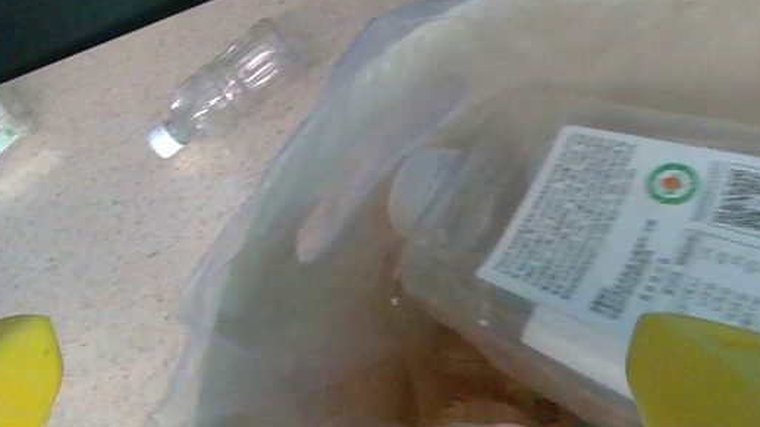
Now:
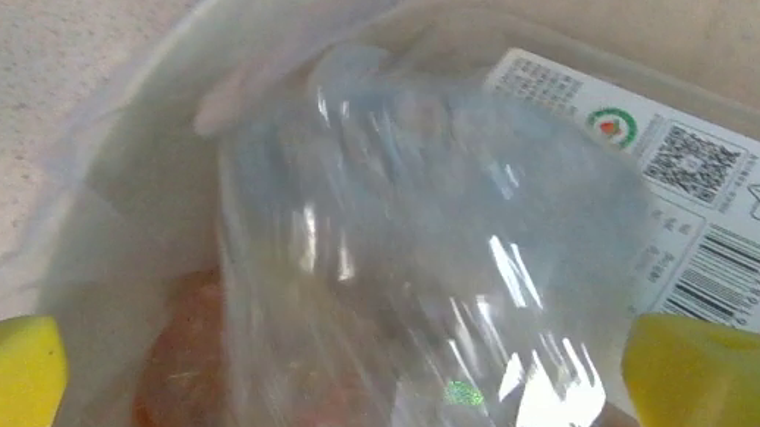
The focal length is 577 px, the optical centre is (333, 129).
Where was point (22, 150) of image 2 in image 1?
[161, 293]
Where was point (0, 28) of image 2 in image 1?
[128, 188]
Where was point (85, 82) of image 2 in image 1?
[205, 221]
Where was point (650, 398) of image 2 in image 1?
on the gripper
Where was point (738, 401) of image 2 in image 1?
on the gripper
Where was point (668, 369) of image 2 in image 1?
on the gripper
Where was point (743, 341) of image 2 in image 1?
on the gripper
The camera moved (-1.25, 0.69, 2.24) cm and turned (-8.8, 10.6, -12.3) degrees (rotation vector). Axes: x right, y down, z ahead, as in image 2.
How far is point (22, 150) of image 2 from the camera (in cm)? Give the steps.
Match in image 1: (161, 293)
Lens distortion: small
Corrected for the turn = (161, 293) rotated by (8.8, -10.6, 12.3) degrees = (20, 156)
Parallax in y = 156 − 150 = 6 px, too small to triangulate
Depth by eye ≈ 44.4 cm
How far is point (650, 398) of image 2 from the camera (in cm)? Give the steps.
Match in image 1: it moves with the camera, so can't triangulate
Depth by eye ≈ 8.7 cm
